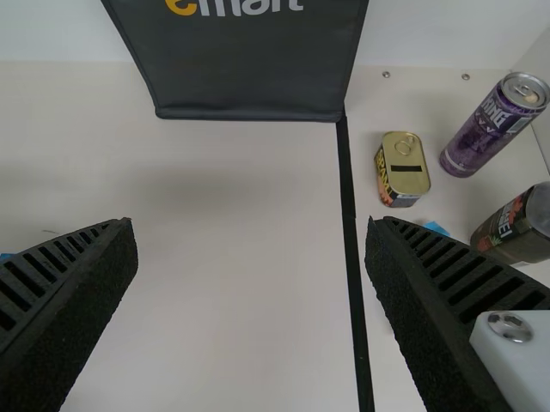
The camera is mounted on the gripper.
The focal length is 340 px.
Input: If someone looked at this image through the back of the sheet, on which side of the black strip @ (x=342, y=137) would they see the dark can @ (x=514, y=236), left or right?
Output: left
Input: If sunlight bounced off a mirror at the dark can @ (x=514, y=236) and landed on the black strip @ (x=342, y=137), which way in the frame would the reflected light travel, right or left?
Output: left
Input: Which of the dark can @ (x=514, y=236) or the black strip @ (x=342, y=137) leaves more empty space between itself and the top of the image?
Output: the dark can
